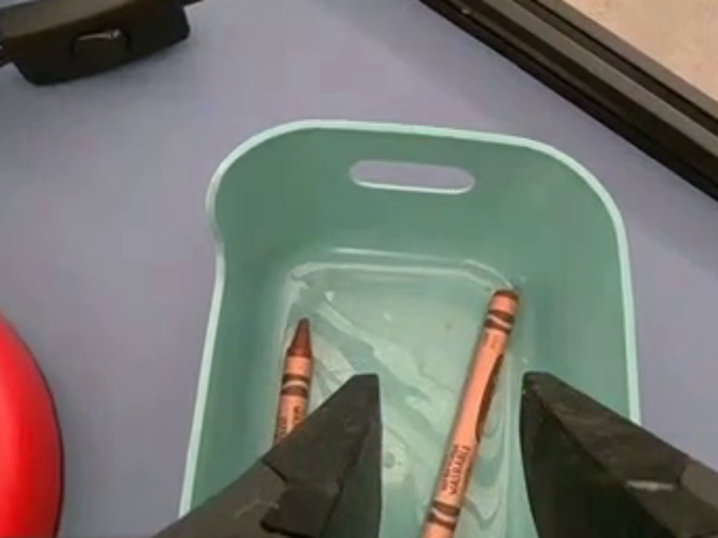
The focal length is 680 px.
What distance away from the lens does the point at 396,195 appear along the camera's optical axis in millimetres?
199

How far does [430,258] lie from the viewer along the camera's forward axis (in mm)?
221

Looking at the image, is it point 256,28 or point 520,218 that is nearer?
point 520,218

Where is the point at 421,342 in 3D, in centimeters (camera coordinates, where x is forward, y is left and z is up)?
(21.4, -2.0, -2.3)

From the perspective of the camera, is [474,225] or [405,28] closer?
[474,225]

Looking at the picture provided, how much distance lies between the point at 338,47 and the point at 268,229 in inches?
3.80

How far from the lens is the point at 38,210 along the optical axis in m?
0.23

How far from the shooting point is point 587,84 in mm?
244

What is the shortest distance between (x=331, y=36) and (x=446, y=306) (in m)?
0.12

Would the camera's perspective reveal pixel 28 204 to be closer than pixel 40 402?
No

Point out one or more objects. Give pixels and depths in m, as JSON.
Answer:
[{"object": "teal plastic tray", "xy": [419, 187], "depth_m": 0.199}]

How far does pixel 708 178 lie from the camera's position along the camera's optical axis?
0.23 metres

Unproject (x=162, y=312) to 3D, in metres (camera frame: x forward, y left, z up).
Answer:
(0.222, 0.063, -0.014)

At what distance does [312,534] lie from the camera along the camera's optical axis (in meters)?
0.06

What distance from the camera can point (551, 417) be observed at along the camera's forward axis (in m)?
0.09

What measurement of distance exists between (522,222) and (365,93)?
0.09 meters

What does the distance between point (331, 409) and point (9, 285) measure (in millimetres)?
174

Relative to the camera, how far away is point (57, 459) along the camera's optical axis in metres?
0.20
